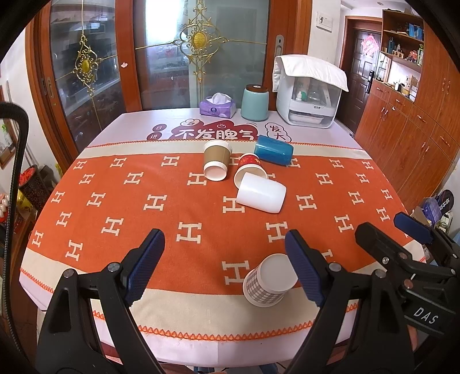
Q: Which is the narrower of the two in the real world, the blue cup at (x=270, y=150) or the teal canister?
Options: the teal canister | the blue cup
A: the blue cup
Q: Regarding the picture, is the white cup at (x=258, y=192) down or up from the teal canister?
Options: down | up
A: down
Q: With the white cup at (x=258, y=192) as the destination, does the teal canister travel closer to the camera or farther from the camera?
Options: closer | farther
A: closer
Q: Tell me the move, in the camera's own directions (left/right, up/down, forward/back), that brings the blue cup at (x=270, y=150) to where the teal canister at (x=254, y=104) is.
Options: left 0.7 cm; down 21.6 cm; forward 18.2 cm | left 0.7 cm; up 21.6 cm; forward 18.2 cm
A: left 0.7 cm; up 21.6 cm; forward 18.2 cm
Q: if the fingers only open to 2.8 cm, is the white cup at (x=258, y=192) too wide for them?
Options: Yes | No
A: Yes
